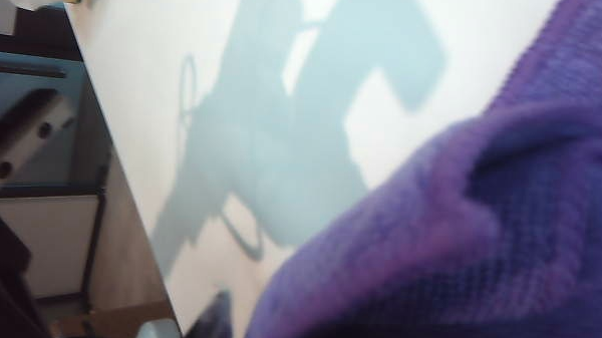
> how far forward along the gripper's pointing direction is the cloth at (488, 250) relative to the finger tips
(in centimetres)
~2.5 centimetres.
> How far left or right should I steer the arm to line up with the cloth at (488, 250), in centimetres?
5.6 centimetres right.
